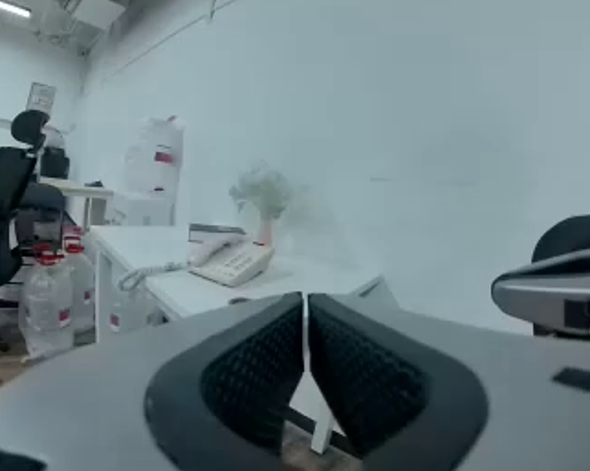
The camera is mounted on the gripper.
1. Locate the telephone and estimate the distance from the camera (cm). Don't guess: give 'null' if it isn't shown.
(231, 262), 73 cm
